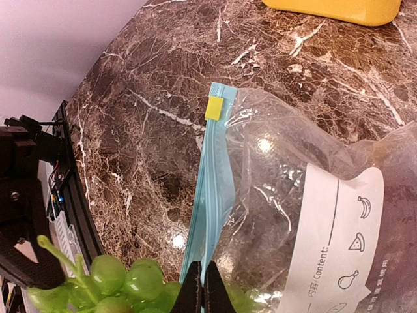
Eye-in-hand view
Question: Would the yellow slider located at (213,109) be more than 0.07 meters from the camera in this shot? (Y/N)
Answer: Y.

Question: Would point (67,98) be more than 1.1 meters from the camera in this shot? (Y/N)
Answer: N.

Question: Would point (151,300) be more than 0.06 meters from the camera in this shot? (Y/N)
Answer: Y.

